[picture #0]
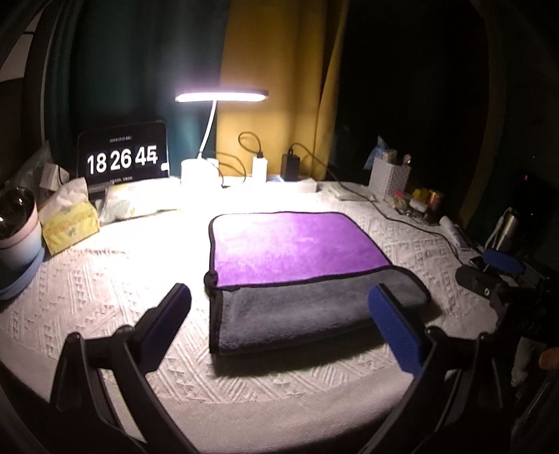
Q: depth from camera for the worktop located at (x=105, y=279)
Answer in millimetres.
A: 223 millimetres.
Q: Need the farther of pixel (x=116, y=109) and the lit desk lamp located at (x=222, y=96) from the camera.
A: Pixel (x=116, y=109).
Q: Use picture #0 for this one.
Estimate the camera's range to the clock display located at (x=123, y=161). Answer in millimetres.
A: 397 millimetres.
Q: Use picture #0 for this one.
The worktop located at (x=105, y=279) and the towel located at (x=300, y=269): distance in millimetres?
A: 292 millimetres.
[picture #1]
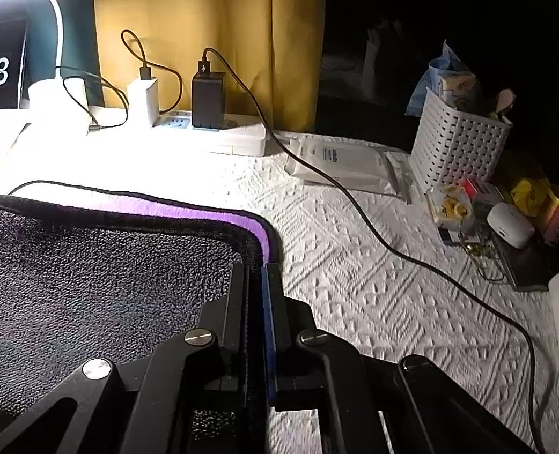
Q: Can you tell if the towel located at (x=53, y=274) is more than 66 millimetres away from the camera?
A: Yes.
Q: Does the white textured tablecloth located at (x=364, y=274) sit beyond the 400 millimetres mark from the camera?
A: No.
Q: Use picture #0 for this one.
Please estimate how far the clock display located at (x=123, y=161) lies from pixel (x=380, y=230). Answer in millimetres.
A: 626 millimetres.
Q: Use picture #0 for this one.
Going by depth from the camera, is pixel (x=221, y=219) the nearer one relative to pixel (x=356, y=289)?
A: No.
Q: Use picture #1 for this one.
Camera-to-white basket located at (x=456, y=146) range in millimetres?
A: 341 millimetres.
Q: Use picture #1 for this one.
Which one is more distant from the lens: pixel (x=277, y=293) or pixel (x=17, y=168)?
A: Pixel (x=17, y=168).
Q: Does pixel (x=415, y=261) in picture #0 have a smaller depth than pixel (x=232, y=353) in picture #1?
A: No.
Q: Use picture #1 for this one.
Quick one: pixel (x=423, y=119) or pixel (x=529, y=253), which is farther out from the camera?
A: Pixel (x=423, y=119).
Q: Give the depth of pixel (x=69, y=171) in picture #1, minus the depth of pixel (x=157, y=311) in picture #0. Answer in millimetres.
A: 252 millimetres.
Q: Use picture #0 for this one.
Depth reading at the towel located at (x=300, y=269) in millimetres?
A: 309 millimetres.
